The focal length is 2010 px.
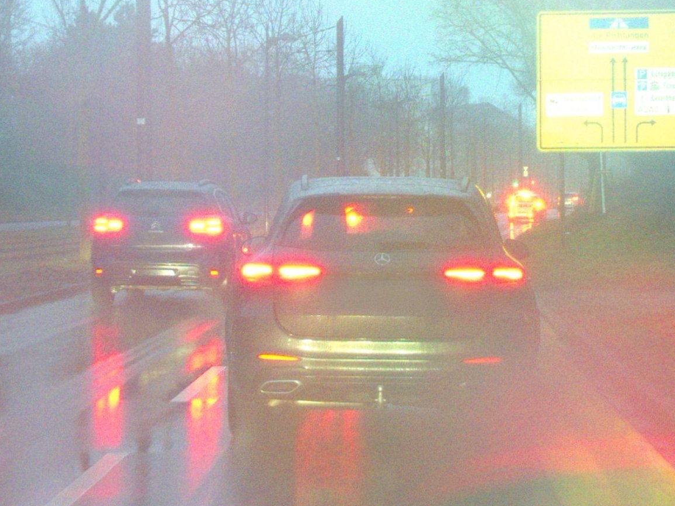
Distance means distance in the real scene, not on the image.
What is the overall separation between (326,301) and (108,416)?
1.34 m

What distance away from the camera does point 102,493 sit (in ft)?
34.5

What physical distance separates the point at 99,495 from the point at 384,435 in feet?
5.26

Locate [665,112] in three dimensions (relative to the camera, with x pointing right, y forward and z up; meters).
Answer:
(6.86, 41.83, 2.93)

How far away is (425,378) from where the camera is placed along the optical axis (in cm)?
1100

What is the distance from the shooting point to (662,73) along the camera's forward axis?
137ft

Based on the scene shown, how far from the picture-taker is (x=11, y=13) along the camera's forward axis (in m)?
66.7

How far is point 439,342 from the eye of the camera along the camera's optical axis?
11008 millimetres

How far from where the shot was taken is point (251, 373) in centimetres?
1108

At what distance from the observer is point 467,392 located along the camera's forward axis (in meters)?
11.0

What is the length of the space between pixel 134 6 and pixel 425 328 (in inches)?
1016

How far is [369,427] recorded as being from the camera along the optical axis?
10953 millimetres

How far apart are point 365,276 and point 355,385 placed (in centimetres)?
60

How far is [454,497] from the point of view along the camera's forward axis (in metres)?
10.9

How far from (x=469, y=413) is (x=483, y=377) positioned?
0.23 metres

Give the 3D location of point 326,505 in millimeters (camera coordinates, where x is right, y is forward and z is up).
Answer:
(-60, 10953, -1365)

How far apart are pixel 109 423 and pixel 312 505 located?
3.89ft

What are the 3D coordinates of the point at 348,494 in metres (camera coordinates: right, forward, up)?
(0.06, 11.00, -1.31)
